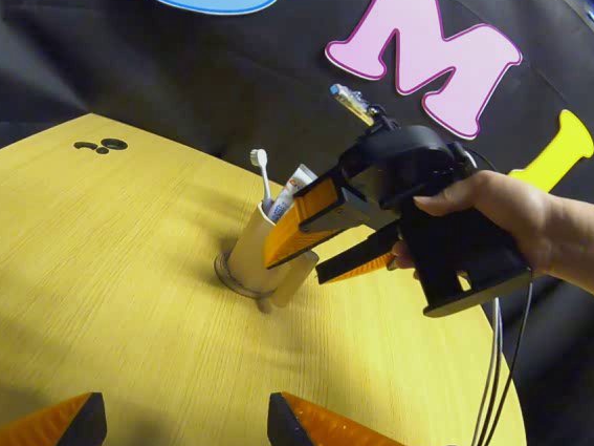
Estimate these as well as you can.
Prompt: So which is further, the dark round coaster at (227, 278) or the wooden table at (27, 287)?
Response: The dark round coaster

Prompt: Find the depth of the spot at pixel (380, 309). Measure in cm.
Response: 53.6 cm

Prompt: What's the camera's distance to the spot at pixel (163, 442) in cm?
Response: 18.8 cm

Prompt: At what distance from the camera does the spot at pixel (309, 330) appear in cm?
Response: 40.3 cm

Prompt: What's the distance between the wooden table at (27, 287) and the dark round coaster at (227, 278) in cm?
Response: 23.1 cm

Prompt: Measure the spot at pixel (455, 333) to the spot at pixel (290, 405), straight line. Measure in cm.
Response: 57.9 cm

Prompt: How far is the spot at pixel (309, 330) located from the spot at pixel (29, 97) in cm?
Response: 74.5 cm

